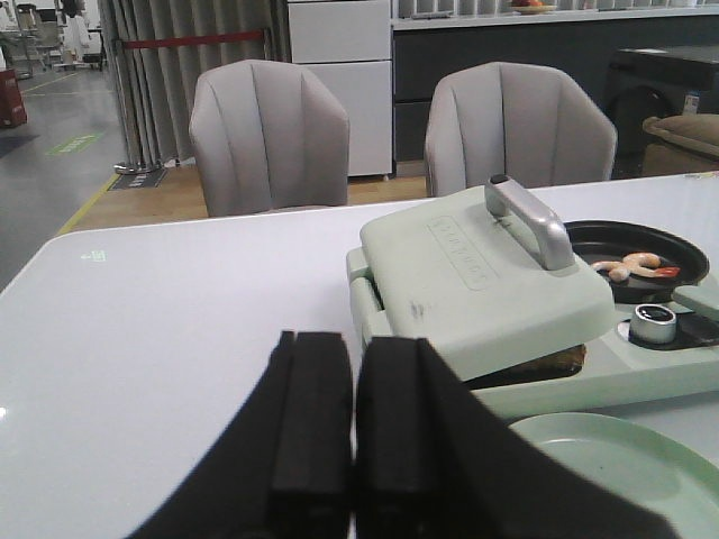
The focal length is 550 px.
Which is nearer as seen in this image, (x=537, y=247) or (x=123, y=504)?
(x=123, y=504)

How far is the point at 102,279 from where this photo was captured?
742 mm

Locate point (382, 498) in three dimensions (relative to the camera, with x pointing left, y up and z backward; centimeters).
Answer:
(-0.3, -3.5, -7.6)

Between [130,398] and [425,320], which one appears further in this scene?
[130,398]

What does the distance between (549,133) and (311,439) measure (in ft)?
4.807

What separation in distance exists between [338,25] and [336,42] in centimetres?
9.0

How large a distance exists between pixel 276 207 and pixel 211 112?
1.222 feet

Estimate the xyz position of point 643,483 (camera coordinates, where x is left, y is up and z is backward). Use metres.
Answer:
(-0.202, -0.170, -0.396)

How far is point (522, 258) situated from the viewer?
461 millimetres

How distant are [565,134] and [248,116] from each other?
3.033 feet

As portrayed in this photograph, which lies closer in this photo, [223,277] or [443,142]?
[223,277]

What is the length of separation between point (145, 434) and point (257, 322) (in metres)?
0.183

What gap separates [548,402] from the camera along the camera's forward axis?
0.428 metres

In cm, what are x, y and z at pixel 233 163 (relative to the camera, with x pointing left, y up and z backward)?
(39.0, 24.9, -169.0)

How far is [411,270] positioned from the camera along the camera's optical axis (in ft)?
1.624

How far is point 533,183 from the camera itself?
145.7 centimetres

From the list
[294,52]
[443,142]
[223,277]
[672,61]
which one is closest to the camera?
[223,277]

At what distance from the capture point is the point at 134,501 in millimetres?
407

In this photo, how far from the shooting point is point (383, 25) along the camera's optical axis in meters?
3.123

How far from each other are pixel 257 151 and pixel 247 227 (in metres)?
0.903

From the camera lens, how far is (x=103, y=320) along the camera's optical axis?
64.2cm

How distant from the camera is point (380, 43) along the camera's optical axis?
10.371ft

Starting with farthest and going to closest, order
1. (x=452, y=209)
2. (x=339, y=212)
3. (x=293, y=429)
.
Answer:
(x=339, y=212)
(x=452, y=209)
(x=293, y=429)
